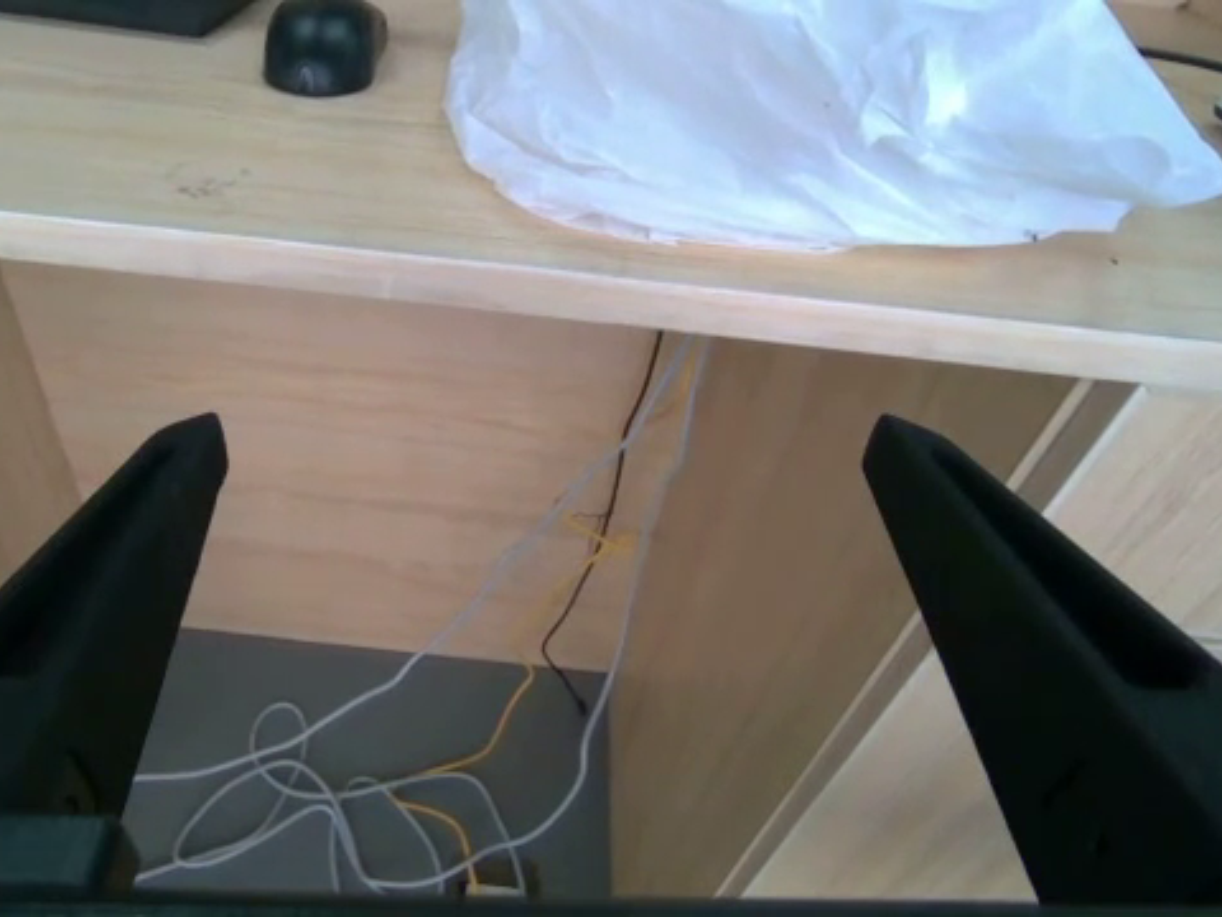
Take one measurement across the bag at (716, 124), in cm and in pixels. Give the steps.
Physical size ~ 23.4 cm
Endpoints: (454, 124), (1187, 124)
Apparent size = 1187 - 454 = 733 px
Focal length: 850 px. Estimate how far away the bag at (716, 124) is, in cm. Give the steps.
Distance from the camera = focal length * physical size / apparent size = 850 * 23.4 / 733 = 27.1 cm
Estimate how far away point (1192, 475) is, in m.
0.305
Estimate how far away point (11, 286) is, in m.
0.852
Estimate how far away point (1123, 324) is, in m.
0.266
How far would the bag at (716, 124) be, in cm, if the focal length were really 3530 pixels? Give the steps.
Distance from the camera = focal length * physical size / apparent size = 3530 * 23.4 / 733 = 112.7 cm
